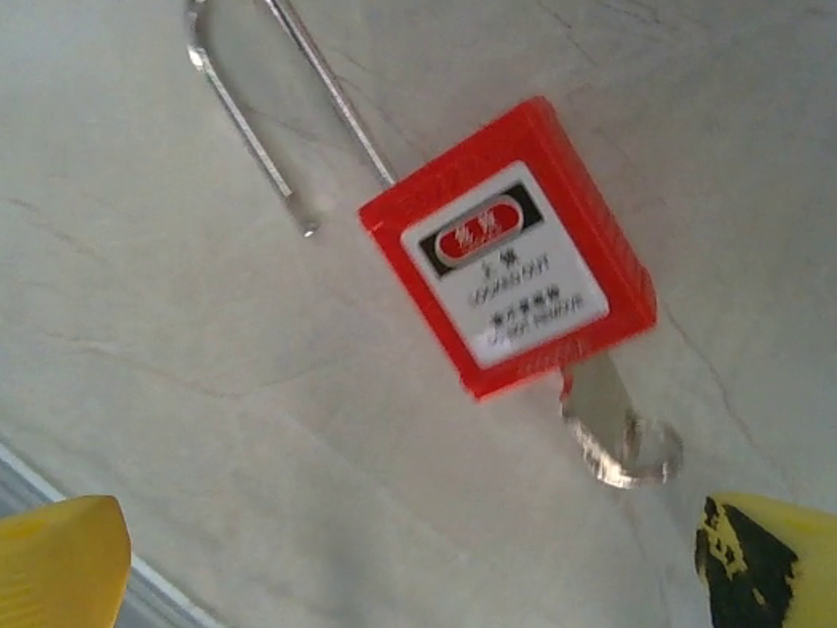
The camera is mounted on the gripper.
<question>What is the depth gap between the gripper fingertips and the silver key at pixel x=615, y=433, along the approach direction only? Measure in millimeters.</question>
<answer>Around 41 mm.</answer>
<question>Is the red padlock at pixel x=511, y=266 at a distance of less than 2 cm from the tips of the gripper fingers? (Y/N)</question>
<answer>N.</answer>
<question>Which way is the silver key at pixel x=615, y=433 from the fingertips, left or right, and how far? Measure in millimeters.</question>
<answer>Right 45 mm.</answer>
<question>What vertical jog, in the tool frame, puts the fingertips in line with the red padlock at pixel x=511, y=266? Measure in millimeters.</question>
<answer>Up 27 mm.</answer>
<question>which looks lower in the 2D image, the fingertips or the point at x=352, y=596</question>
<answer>The point at x=352, y=596.</answer>
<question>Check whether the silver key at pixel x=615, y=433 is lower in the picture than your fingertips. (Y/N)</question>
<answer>N.</answer>
